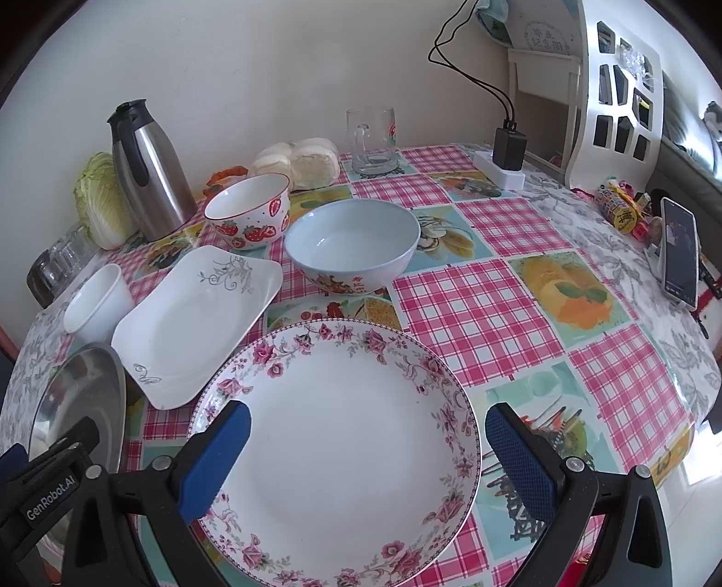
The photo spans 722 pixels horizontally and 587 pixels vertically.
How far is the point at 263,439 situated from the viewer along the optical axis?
0.16 meters

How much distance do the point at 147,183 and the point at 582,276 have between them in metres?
0.65

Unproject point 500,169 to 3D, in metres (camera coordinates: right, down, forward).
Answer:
(0.225, -0.209, 0.393)

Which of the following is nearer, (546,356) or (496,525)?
(496,525)

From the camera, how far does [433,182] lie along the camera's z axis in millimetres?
409

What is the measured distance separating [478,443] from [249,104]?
67.6 centimetres

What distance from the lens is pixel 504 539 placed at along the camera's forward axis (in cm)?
10.2

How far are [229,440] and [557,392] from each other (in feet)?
0.70

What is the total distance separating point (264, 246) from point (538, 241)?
1.109 feet

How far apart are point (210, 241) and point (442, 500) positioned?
411 mm

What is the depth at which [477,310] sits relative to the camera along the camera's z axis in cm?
23.0

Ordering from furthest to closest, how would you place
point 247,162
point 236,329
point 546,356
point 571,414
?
point 247,162
point 236,329
point 546,356
point 571,414

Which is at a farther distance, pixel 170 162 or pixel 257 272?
pixel 170 162

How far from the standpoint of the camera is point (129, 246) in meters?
0.44

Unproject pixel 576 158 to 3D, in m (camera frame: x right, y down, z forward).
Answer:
(0.395, -0.265, 0.369)

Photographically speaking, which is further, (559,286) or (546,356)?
(559,286)

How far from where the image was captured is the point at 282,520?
0.12 metres

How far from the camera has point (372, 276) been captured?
0.20m

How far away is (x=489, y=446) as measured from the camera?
148mm

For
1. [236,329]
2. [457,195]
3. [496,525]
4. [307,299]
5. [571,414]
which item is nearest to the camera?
[496,525]

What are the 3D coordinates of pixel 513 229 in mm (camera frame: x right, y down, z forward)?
(189, -84, 312)

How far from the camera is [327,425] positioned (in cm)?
16.9

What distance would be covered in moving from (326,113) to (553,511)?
680mm
